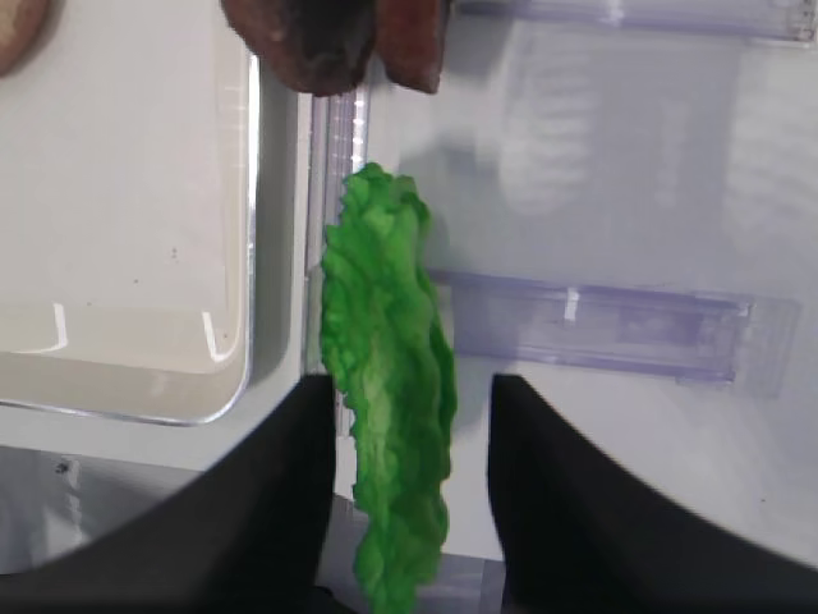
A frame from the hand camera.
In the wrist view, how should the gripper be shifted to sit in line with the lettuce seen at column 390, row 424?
left: 0.2 inches, down: 1.1 inches
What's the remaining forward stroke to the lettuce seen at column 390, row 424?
approx. 1.5 inches
